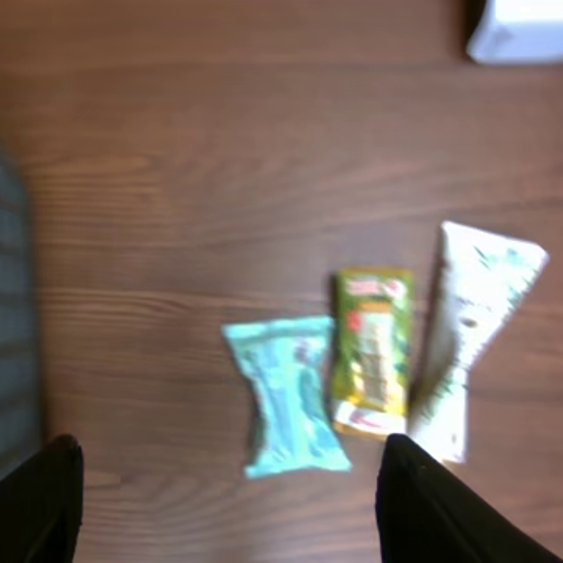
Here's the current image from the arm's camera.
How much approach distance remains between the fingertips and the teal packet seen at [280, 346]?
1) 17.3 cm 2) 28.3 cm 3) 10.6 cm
2) 28.3 cm
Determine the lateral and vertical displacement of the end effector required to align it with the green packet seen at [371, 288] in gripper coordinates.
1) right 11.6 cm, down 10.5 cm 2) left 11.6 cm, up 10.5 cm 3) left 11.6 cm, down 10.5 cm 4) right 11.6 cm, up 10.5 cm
1) right 11.6 cm, down 10.5 cm
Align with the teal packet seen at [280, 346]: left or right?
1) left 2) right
2) right
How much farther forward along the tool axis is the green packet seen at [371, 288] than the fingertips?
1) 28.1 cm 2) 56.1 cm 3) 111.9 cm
1) 28.1 cm
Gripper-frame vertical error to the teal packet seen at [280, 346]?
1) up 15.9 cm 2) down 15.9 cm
2) down 15.9 cm
